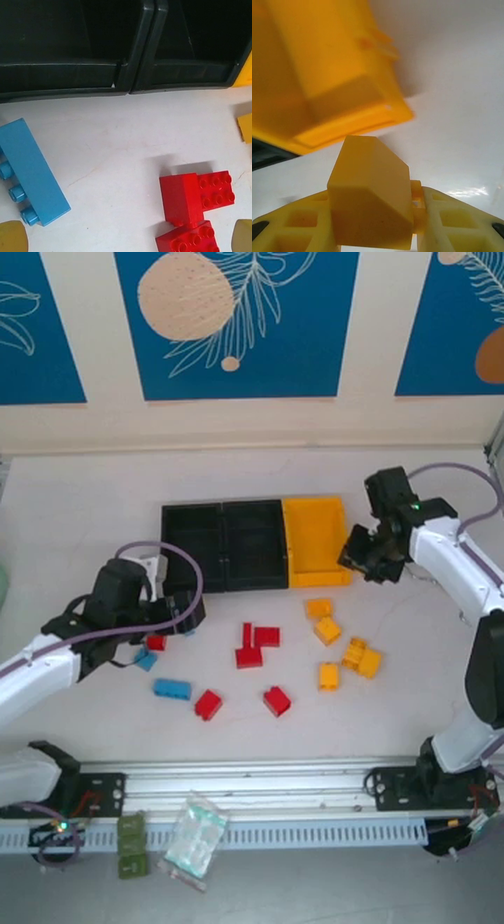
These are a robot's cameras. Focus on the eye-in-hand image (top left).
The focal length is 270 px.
Viewed through the wrist-mounted camera, the black bins at (42, 30) are displaced vertically from the gripper's boresight by 5 centimetres up.
The black bins at (42, 30) are at a depth of 21 centimetres.
Compared with the jaws, the black bins at (42, 30) are off to the left.
Only counting the approach direction, the blue brick at (27, 172) is forward of the fingertip plane by 6 centimetres.
To reach the blue brick at (27, 172), the hand has to go left.
